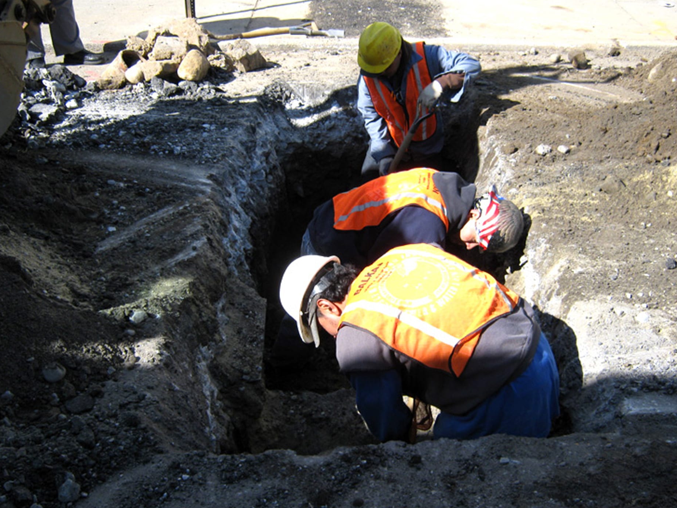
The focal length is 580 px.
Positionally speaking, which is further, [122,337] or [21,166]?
[21,166]

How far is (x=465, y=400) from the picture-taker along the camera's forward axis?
258 cm

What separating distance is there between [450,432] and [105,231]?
234 cm

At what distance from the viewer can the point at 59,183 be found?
3.72 m

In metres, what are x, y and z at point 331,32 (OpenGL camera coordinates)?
(-0.09, 2.86, -7.47)

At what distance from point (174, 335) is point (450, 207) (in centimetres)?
177

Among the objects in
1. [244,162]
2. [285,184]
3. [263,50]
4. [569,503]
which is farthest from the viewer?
[263,50]

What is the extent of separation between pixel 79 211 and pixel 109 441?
1762 mm

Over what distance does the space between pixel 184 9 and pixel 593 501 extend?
8549mm

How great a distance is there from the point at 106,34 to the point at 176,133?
3727mm

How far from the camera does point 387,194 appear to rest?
139 inches

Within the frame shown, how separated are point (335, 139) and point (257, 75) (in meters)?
1.06

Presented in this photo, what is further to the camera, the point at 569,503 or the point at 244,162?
the point at 244,162

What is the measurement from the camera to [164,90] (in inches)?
207

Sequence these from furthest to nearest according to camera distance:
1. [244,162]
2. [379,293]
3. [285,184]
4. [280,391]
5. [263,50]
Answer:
1. [263,50]
2. [285,184]
3. [244,162]
4. [280,391]
5. [379,293]

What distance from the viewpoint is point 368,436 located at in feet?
11.2

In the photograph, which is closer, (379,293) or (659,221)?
(379,293)

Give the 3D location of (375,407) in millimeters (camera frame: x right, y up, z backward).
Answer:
(163, -664, -2515)

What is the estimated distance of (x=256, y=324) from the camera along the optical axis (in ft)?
11.5

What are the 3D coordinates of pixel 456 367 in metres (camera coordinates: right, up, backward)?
(0.49, -0.47, -2.41)

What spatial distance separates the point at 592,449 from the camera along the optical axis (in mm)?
2340

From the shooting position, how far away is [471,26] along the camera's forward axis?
777 centimetres

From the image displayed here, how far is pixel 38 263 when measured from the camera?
121 inches
